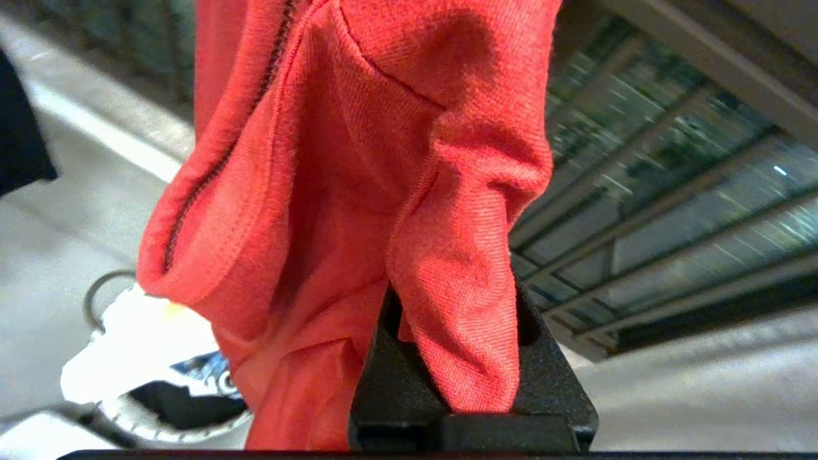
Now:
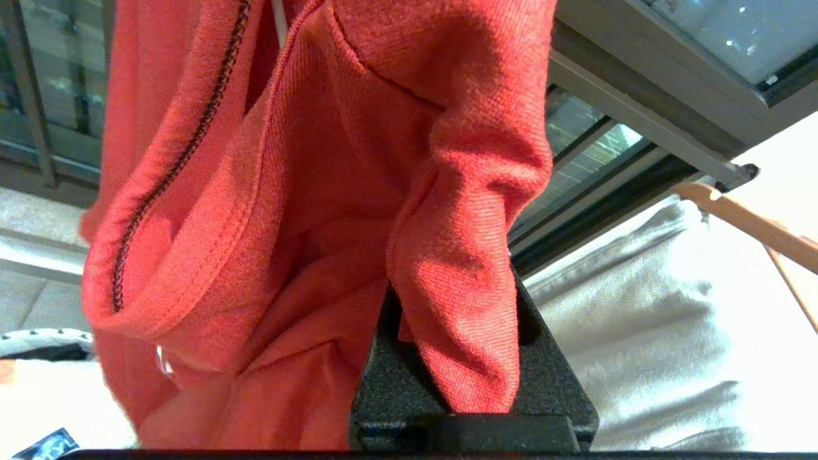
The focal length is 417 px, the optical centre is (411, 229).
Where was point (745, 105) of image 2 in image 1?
out of view
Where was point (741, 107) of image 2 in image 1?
out of view
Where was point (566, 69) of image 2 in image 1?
[799, 112]
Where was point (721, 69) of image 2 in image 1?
out of view
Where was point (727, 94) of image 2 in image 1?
out of view
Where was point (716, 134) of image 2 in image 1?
out of view
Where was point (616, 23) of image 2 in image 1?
out of view
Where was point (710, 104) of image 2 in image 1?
out of view
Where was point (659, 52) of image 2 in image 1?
out of view
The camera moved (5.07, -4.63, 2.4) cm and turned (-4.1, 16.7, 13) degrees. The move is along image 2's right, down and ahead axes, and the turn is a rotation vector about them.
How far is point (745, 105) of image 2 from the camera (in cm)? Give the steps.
Match in image 1: out of view, so can't triangulate
Depth ≈ 68.0 cm
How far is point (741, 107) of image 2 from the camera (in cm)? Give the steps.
Match in image 1: out of view, so can't triangulate
Depth ≈ 68.4 cm
